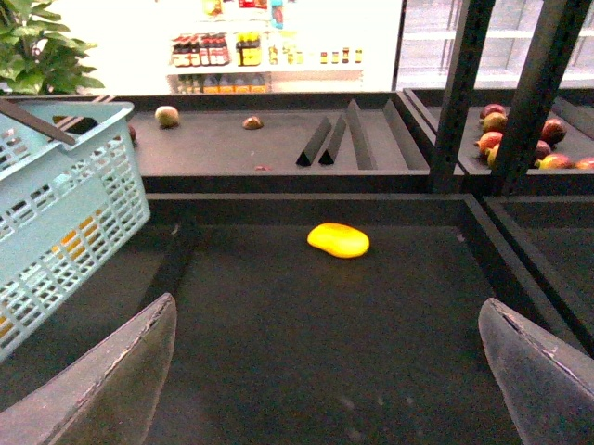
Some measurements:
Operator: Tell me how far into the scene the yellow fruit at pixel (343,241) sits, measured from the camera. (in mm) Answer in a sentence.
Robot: The yellow fruit at pixel (343,241) lies at roughly 731 mm from the camera.
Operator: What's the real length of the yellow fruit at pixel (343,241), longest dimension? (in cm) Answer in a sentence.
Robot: The true length of the yellow fruit at pixel (343,241), not its pixel size, is 11.7 cm.
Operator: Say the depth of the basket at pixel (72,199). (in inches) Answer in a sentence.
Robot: The range from the camera to the basket at pixel (72,199) is 17.6 in.
